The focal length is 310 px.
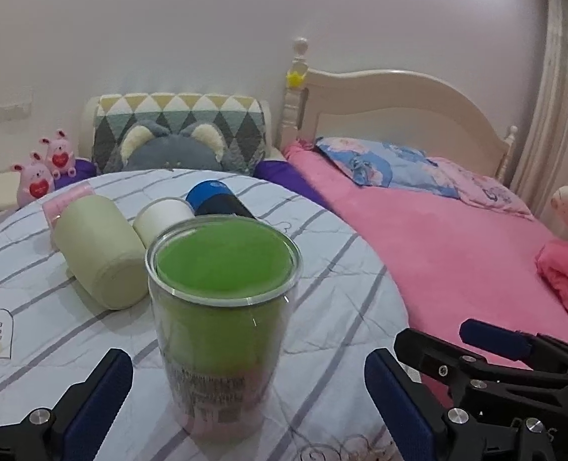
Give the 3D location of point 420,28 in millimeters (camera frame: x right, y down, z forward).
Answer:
(730, -1055, 1234)

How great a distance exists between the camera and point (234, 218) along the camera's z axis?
15.5cm

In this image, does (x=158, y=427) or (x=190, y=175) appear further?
(x=190, y=175)

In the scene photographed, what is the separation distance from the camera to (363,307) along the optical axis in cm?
30.7

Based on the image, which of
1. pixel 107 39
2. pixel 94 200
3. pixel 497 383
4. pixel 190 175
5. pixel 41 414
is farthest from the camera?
pixel 107 39

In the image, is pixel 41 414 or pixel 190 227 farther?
pixel 190 227

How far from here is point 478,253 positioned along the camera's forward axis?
2.786ft

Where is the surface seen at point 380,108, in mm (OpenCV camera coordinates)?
(481, -604, 1394)

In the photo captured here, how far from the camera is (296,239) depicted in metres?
0.405

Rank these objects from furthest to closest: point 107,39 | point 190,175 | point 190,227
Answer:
point 107,39
point 190,175
point 190,227

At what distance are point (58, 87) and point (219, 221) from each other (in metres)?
1.354

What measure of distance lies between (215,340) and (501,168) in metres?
2.391

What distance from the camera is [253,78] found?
3.954ft

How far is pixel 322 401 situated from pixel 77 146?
1259 mm

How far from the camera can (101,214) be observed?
0.254 metres

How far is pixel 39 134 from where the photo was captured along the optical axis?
1010mm

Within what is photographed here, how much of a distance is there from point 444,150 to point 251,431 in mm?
1857

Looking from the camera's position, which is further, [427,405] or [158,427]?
[158,427]

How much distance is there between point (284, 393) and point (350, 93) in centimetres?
137.4

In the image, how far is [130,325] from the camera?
23.0 centimetres

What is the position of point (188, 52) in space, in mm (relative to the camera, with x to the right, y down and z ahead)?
(-360, -743, 1071)

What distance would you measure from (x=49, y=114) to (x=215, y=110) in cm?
74.9

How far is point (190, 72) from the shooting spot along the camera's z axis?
1.119 m
